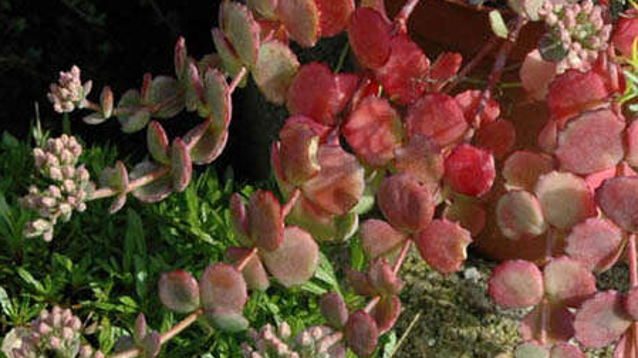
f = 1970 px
real length of the flower bud cluster at (60,186)?
Answer:
1.1in
what is distance of the clay pot at (529,112) to the camera
Answer:
25.0in
In this picture, how far from the camera is the flower bud cluster at (60,186)?
Answer:
21.5in
